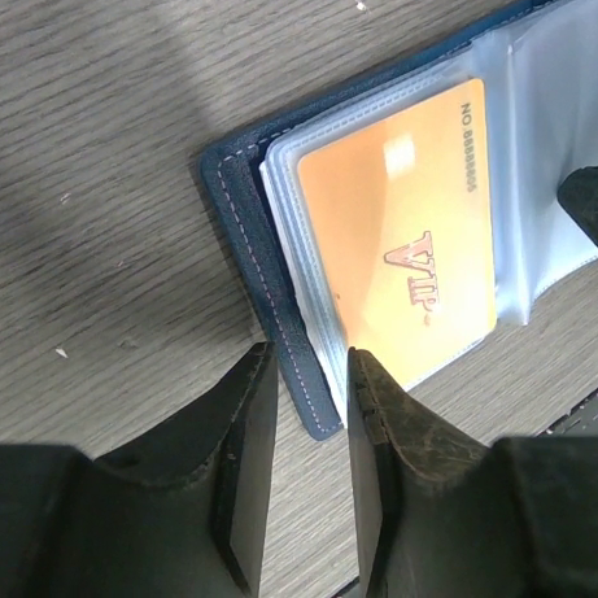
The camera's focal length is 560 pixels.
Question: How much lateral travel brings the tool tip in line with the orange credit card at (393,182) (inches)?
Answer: right: 0.9

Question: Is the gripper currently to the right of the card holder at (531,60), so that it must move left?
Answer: Nope

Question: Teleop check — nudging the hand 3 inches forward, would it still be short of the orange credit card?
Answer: Nope

